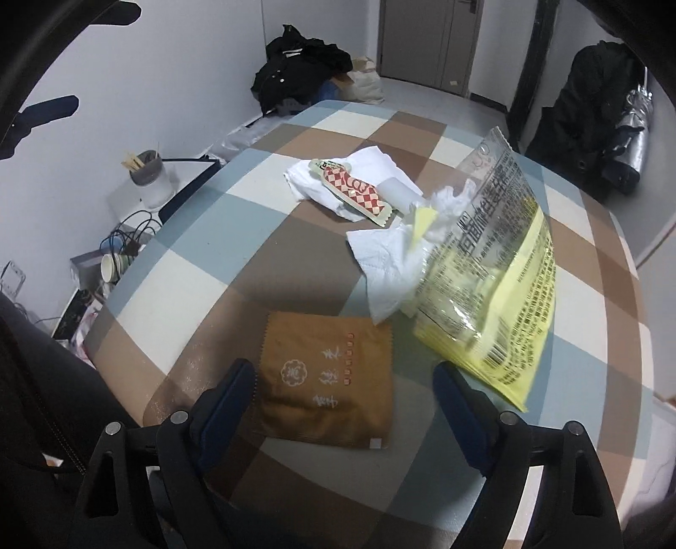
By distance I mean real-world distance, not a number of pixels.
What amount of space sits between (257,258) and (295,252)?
0.076 ft

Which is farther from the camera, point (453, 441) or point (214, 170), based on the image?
point (214, 170)

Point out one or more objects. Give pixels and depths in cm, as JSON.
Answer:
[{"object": "brown packet", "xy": [325, 384], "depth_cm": 10.9}, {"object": "yellow bag", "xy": [490, 270], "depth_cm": 9.6}, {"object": "table", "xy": [178, 270], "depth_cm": 14.0}]

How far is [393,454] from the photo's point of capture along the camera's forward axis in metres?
0.095

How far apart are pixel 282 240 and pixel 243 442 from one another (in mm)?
113

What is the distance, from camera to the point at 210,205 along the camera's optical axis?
169mm

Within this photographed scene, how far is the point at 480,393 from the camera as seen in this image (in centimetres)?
8.0

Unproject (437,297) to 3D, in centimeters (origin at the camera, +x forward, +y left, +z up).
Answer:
(10.1, -3.7, -0.3)

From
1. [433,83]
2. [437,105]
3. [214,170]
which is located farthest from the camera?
[433,83]

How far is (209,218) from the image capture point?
16.2 cm

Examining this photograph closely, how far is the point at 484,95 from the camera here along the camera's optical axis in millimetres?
1522

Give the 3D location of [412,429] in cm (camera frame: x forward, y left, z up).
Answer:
(10.1, -3.0, -6.1)

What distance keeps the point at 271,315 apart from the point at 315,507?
95 mm

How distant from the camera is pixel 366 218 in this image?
0.160m

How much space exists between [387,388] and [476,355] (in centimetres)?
4.1

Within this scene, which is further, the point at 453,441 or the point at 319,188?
the point at 319,188

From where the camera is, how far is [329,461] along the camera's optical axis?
0.306 ft

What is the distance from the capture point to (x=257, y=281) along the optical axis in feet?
0.449
